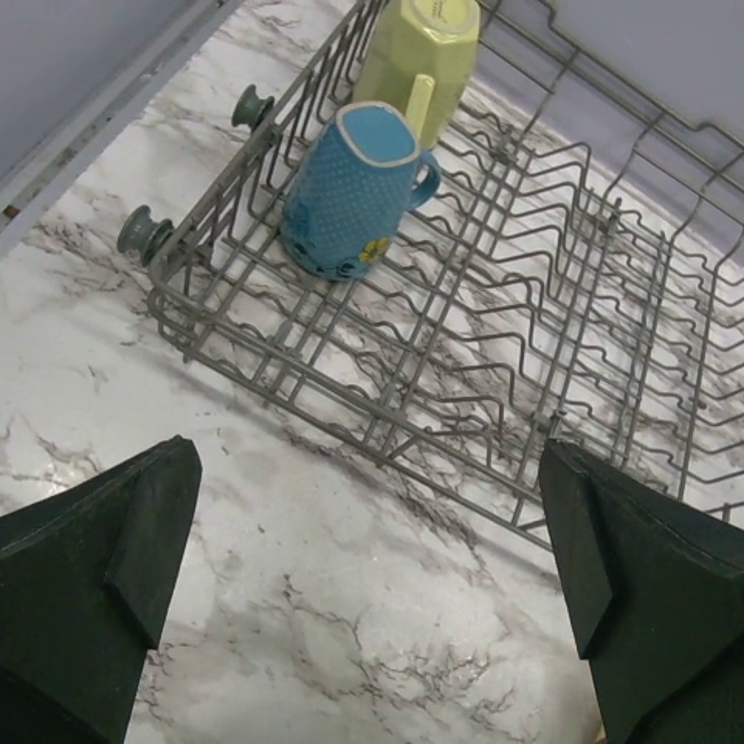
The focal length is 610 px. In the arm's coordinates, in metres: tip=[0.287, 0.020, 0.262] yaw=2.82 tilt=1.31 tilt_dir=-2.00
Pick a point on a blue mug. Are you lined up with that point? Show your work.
Blue mug: pixel (351, 194)
Going straight down, the gripper lands at: (226, 566)
Gap right in the picture ≈ 0.038 m
Gap up in the picture ≈ 0.209 m
Picture right, in the arm's axes = (cos(yaw), sin(yaw)) = (cos(2.82), sin(2.82)) = (-0.949, 0.316)
Picture up, in the arm's axes = (-sin(yaw), cos(yaw)) = (-0.316, -0.949)
Move = gap right · picture right + gap up · picture up = 0.038 · (-0.949, 0.316) + 0.209 · (-0.316, -0.949) = (-0.102, -0.186) m
New position = tip + move = (0.287, 0.020) + (-0.102, -0.186) = (0.185, -0.166) m
Distance to move = √((-0.102)² + (-0.186)²) = 0.212 m
Lined up (within 0.02 m)? 0.212 ≥ 0.02, so no
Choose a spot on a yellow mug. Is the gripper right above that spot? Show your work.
Yellow mug: pixel (419, 61)
Going straight down, the gripper lands at: (226, 566)
Gap right in the picture ≈ 0.080 m
Gap up in the picture ≈ 0.332 m
Picture right, in the arm's axes = (cos(yaw), sin(yaw)) = (cos(2.82), sin(2.82)) = (-0.949, 0.316)
Picture up, in the arm's axes = (-sin(yaw), cos(yaw)) = (-0.316, -0.949)
Move = gap right · picture right + gap up · picture up = 0.080 · (-0.949, 0.316) + 0.332 · (-0.316, -0.949) = (-0.181, -0.290) m
New position = tip + move = (0.287, 0.020) + (-0.181, -0.290) = (0.106, -0.270) m
Distance to move = √((-0.181)² + (-0.290)²) = 0.342 m
Lined up (within 0.02 m)? 0.342 ≥ 0.02, so no
